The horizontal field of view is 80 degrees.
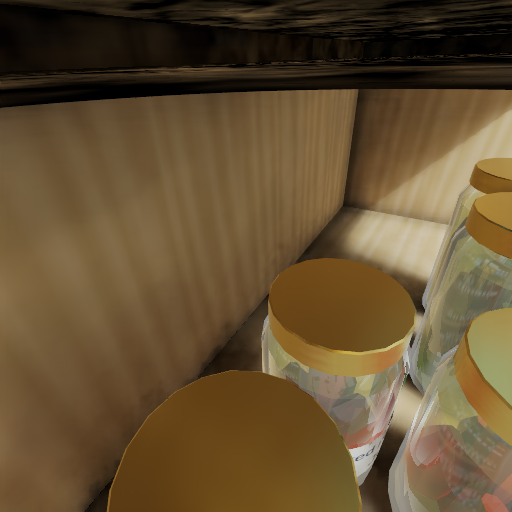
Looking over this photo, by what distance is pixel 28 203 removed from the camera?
123mm

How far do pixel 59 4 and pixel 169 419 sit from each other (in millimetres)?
149

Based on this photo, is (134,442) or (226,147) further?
(226,147)

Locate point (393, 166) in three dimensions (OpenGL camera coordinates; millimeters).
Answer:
(231, 151, -507)

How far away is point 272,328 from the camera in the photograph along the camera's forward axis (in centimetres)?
15.1

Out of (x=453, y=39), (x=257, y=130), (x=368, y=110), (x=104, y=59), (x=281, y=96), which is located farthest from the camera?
(x=368, y=110)

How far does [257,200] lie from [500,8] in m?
0.196

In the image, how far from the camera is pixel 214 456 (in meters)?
0.092

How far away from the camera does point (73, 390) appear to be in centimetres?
16.5

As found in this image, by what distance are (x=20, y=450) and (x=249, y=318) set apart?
0.720 ft

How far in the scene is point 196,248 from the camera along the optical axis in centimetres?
22.6

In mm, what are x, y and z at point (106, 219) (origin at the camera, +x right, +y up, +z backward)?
(-77, 19, -155)

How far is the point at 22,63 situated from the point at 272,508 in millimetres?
167

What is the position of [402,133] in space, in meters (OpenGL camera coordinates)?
(0.232, 0.194, -0.477)

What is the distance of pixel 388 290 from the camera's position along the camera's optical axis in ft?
0.510

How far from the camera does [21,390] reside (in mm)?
140

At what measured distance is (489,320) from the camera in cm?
13.6

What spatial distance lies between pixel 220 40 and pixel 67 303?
18.1 centimetres

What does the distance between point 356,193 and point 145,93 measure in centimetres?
58.6

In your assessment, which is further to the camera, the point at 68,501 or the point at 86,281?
the point at 68,501

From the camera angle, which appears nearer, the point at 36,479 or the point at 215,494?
the point at 215,494

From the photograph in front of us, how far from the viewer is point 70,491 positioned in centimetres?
18.1

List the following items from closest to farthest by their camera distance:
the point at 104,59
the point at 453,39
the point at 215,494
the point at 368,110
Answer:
the point at 215,494
the point at 104,59
the point at 453,39
the point at 368,110
